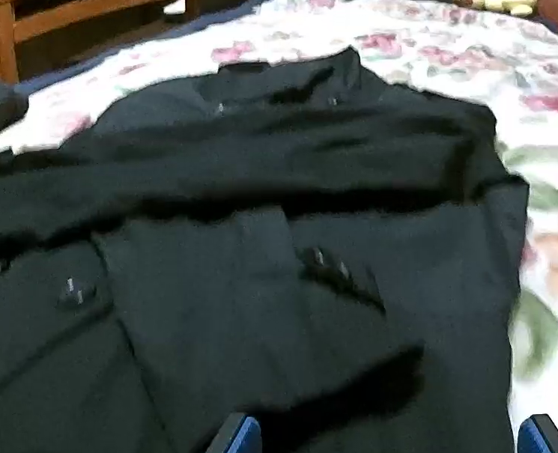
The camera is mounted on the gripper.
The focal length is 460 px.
**the depth at pixel column 112, row 365? Reply in plain English.**
Depth: 18.0 centimetres.

**Relative to the camera, is pixel column 505, row 184 farther off than pixel column 306, row 120? Answer yes or no.**
No.

**What distance is there between pixel column 306, row 120 and pixel column 112, row 365? Reply in plain English.**
Best guess: 26.7 centimetres.

**How far away does pixel column 224, row 142 sit from the point where this was shot? Reply in plain English.**
It's 36.2 centimetres away.

